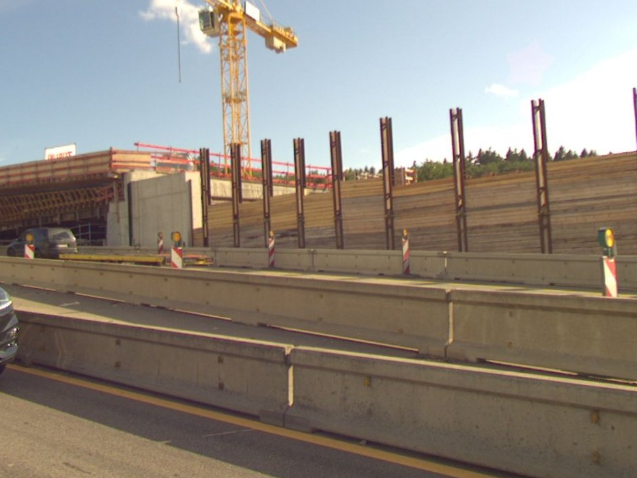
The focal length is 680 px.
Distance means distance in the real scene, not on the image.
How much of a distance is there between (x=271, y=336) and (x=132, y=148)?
3221 centimetres

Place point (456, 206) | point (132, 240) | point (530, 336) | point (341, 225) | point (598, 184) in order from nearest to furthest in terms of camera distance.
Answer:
point (530, 336)
point (598, 184)
point (456, 206)
point (341, 225)
point (132, 240)

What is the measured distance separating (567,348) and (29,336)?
5963 mm

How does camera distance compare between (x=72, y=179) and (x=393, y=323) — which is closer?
(x=393, y=323)

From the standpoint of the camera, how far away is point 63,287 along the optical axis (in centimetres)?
1702

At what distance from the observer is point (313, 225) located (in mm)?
30112

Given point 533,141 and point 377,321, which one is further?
point 533,141

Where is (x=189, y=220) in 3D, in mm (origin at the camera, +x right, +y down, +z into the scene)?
(-6943, -960, 36058)

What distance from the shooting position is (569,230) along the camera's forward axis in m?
24.0

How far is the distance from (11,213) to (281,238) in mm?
27292

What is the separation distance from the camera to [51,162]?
41612 millimetres

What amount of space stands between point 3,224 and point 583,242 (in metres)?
41.2

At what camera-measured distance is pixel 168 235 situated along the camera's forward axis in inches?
1446

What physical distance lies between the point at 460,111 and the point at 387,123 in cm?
312

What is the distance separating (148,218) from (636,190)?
2472 cm

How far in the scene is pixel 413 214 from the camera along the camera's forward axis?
89.5ft

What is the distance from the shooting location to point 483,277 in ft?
65.3

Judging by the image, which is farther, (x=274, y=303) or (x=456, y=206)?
(x=456, y=206)

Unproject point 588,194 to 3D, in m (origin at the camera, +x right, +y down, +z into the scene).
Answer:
(8.95, -1.44, 23.64)

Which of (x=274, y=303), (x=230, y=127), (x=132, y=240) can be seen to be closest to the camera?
(x=274, y=303)

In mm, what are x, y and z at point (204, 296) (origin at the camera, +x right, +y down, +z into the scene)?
(-2068, 1001, 12140)

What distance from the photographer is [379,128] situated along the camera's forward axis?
28.2 meters

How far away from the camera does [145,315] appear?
1260 centimetres
